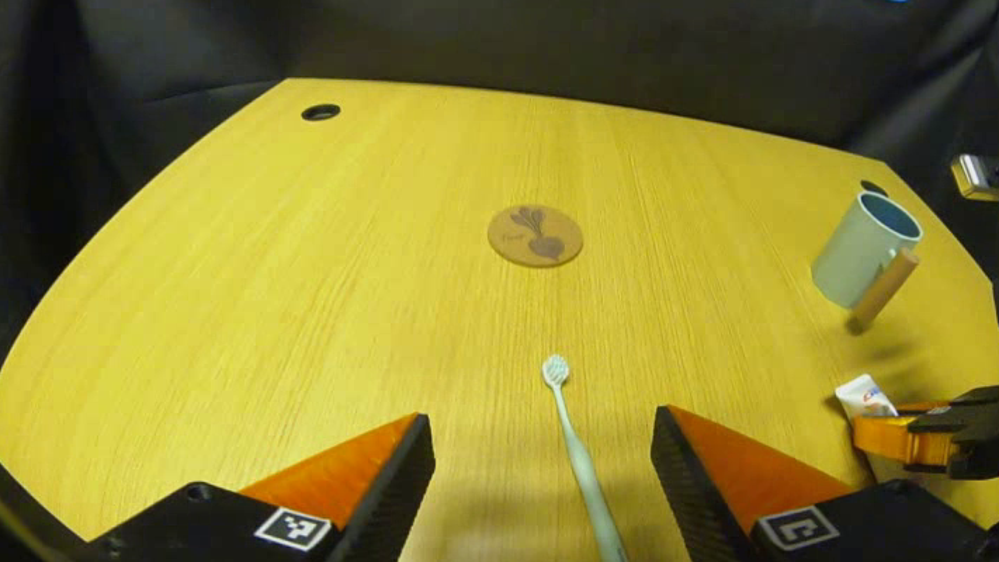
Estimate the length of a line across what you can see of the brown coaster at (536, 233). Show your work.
Real span: about 8.4 cm
Edges: (488, 236), (582, 236)
Span in pixels = 582 - 488 = 94 px
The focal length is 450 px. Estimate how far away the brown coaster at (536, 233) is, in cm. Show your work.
Distance = focal length * real span / span in pixels = 450 * 8.4 / 94 = 40.2 cm
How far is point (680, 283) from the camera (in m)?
0.374
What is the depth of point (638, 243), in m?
0.410
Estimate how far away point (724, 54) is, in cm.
59.6
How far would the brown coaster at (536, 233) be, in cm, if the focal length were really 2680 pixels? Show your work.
Distance = focal length * real span / span in pixels = 2680 * 8.4 / 94 = 239.5 cm
